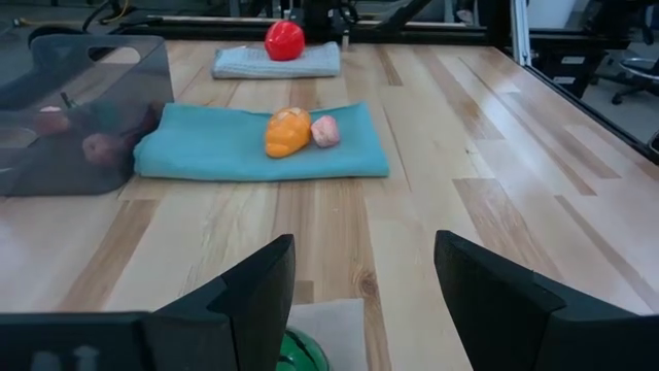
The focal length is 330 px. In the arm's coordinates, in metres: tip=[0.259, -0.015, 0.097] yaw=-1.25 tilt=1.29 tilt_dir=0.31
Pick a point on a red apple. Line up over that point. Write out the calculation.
Red apple: at (101, 144)
Going straight down, the gripper lands: below the picture
Error right in the picture ≈ -0.197 m
Error up in the picture ≈ 0.160 m
Picture right, in the arm's axes = (cos(yaw), sin(yaw)) = (cos(-1.25), sin(-1.25)) = (0.315, -0.949)
Picture up, in the arm's axes = (-sin(yaw), cos(yaw)) = (0.949, 0.315)
Move = error right × picture right + error up × picture up = -0.197 × (0.315, -0.949) + 0.160 × (0.949, 0.315) = (0.090, 0.237) m
Goal = tip + move = (0.259, -0.015) + (0.090, 0.237) = (0.349, 0.222) m
Length of the move = √(0.090² + 0.237²) = 0.254 m
Lined up before the move (within 0.02 m)? 0.254 ≥ 0.02, so no
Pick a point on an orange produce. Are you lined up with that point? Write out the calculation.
Orange produce: at (289, 124)
Going straight down, the gripper lands: below the picture
Error right in the picture ≈ -0.050 m
Error up in the picture ≈ 0.222 m
Picture right, in the arm's axes = (cos(yaw), sin(yaw)) = (cos(-1.25), sin(-1.25)) = (0.315, -0.949)
Picture up, in the arm's axes = (-sin(yaw), cos(yaw)) = (0.949, 0.315)
Move = error right × picture right + error up × picture up = -0.050 × (0.315, -0.949) + 0.222 × (0.949, 0.315) = (0.195, 0.117) m
Goal = tip + move = (0.259, -0.015) + (0.195, 0.117) = (0.454, 0.102) m
Length of the move = √(0.195² + 0.117²) = 0.227 m
Lined up (within 0.02 m)? 0.227 ≥ 0.02, so no
